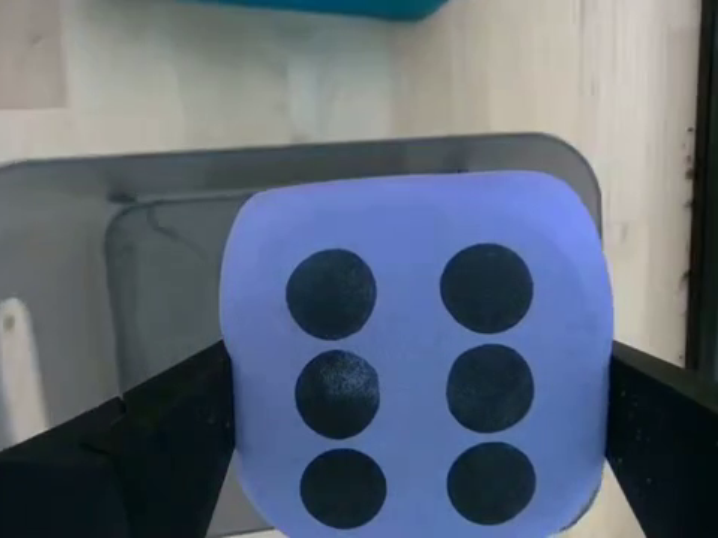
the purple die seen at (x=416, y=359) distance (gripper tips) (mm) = 22
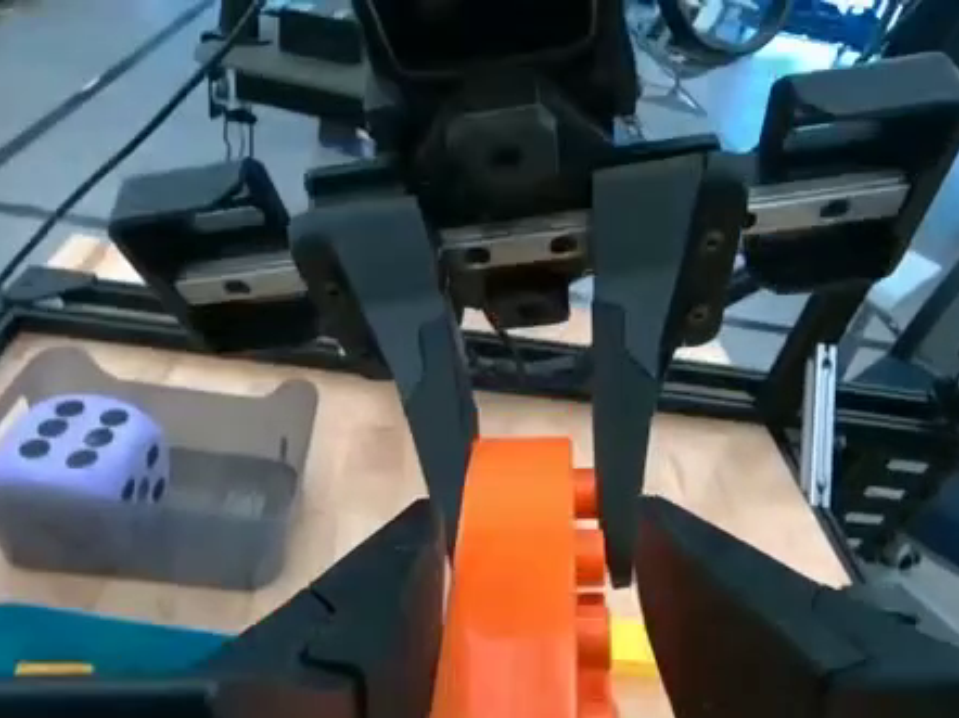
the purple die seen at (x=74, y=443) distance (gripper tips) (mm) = 398
